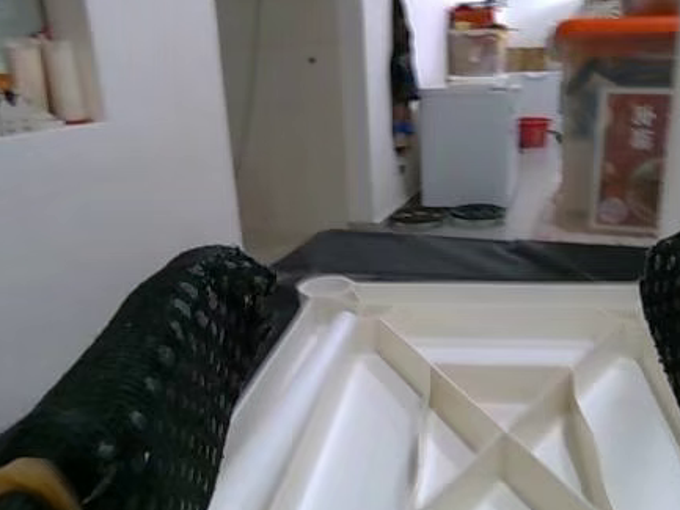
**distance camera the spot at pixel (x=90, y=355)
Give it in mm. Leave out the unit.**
71

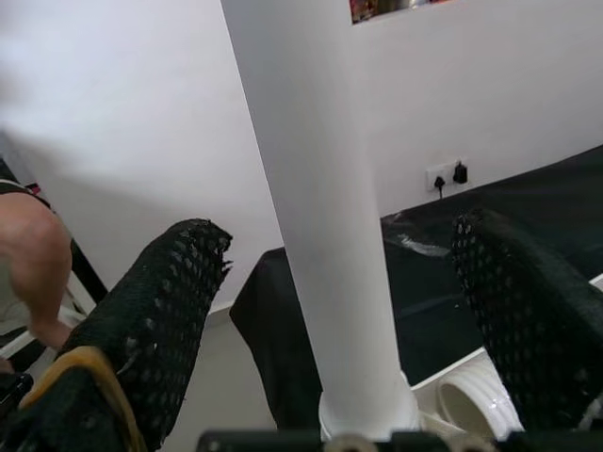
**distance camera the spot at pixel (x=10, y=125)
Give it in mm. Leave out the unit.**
878

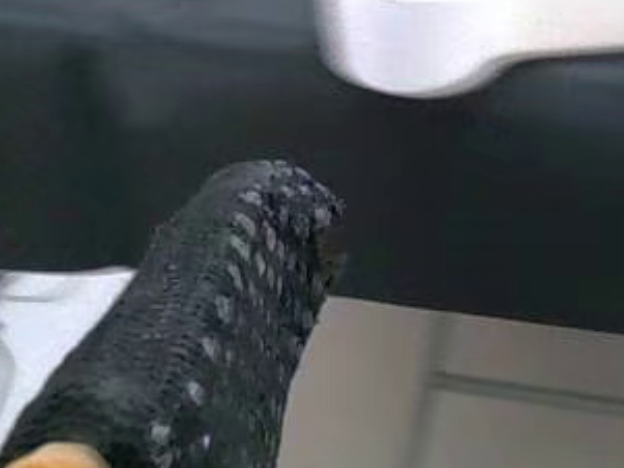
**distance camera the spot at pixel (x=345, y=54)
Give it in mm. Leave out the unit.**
237

